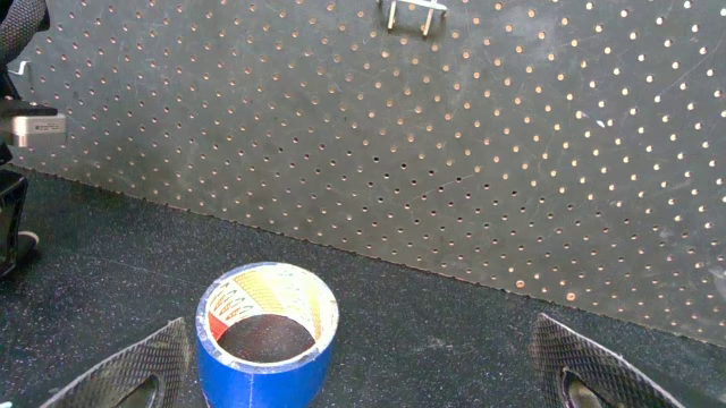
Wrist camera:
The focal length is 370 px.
lateral correction for the tape roll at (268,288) = Left
the pegboard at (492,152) left or right of hand = Right
remaining fingertip advance to the tape roll = 138 mm
the pegboard along-axis distance ahead of gripper = 231 mm
